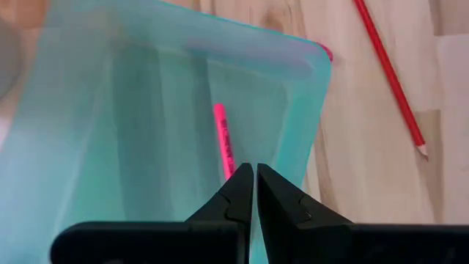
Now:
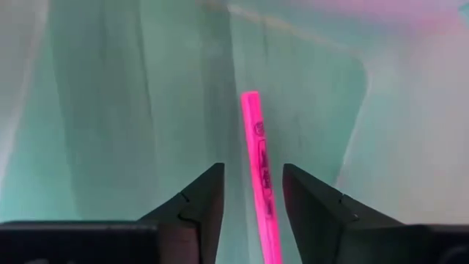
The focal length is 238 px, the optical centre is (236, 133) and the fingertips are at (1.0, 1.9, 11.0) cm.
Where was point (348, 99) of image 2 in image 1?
[277, 110]
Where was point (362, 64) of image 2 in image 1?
[285, 89]
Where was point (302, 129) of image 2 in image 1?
[249, 128]
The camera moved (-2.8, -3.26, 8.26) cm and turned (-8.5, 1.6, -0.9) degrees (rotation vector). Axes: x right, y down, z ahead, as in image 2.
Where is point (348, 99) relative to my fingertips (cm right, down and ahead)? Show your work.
Same point in image 1: (277, 110)
Lens distortion: small
Corrected for the turn = (277, 110) rotated by (8.5, -1.6, 0.9) degrees = (272, 74)
Parallax in x = 272 - 348 = -76 px
Pixels from centre = 272 - 236 = 36 px
Depth = (focal length * move right - pixels from centre * move ahead) / parallax = (238 * (-2.8) - 36 * 8.26) / (-76) = (-666.4 - 297.36) / (-76) = -963.76 / (-76) = 12.7 cm
Right of the camera = (x - centre x) * depth / focal length = (348 - 236) * 12.7 / 238 = 6.0 cm
Down from the camera = (y - centre y) * depth / focal length = (99 - 133) * 12.7 / 238 = -1.8 cm
Offset = (right, down, depth) - fingertips = (6.0, -1.8, 12.7) - (1.0, 1.9, 11.0) = (5.0, -3.7, 1.7) cm
Would closing now pinch that exact spot? no
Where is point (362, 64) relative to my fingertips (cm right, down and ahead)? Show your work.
Same point in image 1: (285, 89)
Lens distortion: small
Corrected for the turn = (285, 89) rotated by (8.5, -1.6, 0.9) degrees = (281, 52)
Parallax in x = 281 - 362 = -81 px
Pixels from centre = 281 - 236 = 45 px
Depth = (focal length * move right - pixels from centre * move ahead) / parallax = (238 * (-2.8) - 45 * 8.26) / (-81) = (-666.4 - 371.7) / (-81) = -1038.1 / (-81) = 12.8 cm
Right of the camera = (x - centre x) * depth / focal length = (362 - 236) * 12.8 / 238 = 6.8 cm
Down from the camera = (y - centre y) * depth / focal length = (64 - 133) * 12.8 / 238 = -3.7 cm
Offset = (right, down, depth) - fingertips = (6.8, -3.7, 12.8) - (1.0, 1.9, 11.0) = (5.8, -5.6, 1.8) cm
Would closing now pinch that exact spot? no
